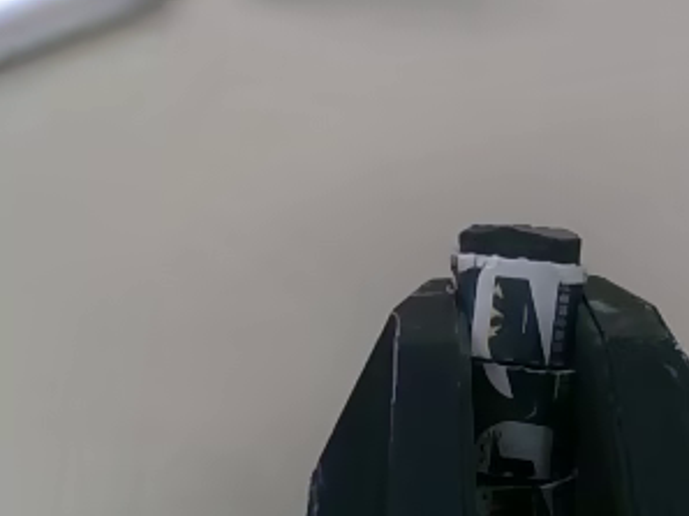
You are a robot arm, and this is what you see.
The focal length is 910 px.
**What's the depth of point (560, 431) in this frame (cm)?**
10.5 cm

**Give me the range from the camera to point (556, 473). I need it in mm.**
106 mm

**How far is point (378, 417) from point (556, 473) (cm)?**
2.6 cm

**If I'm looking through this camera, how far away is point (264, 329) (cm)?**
17.9 cm

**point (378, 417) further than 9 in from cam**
no

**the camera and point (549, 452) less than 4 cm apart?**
no

